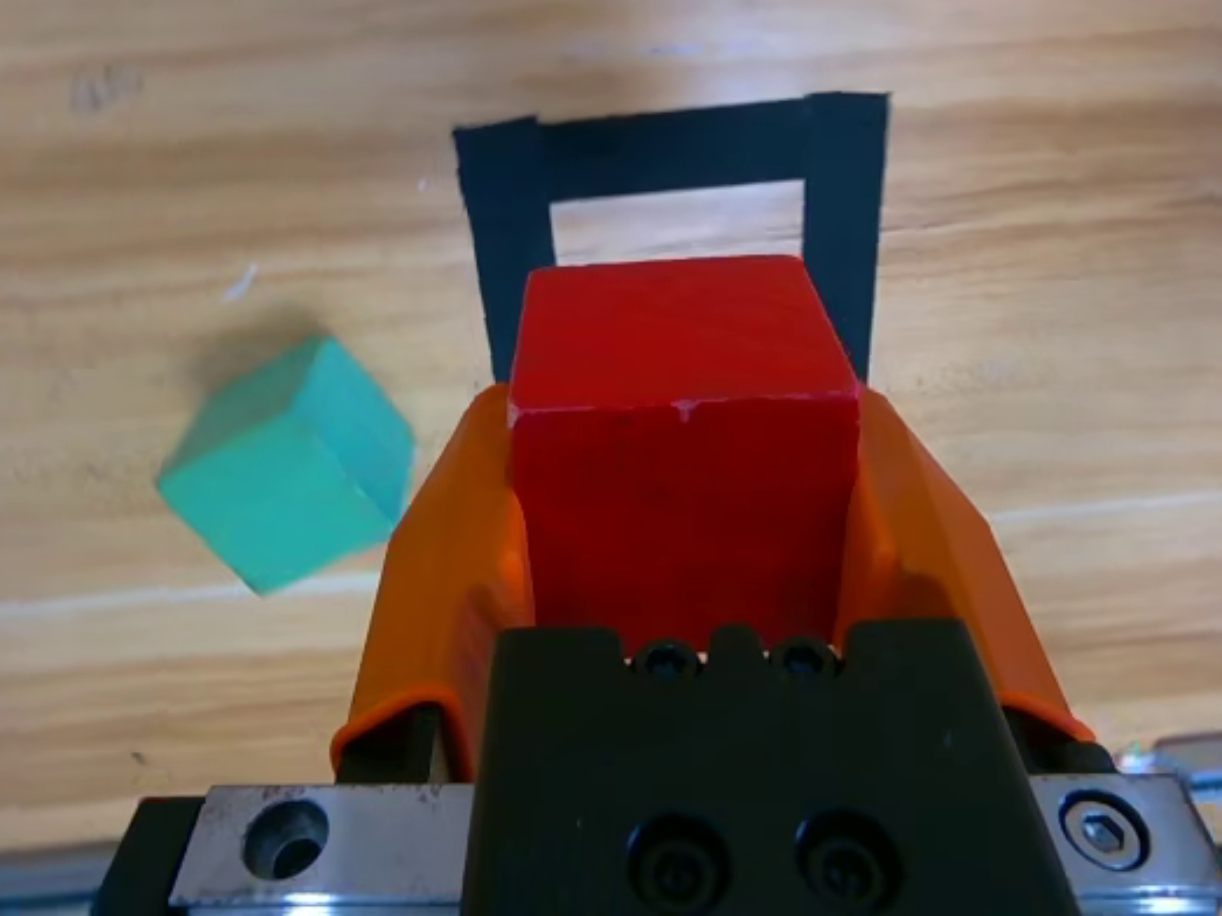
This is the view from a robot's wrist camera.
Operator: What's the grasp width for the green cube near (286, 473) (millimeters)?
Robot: About 55 mm across.
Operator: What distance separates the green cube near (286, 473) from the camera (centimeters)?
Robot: Around 20.8 cm.
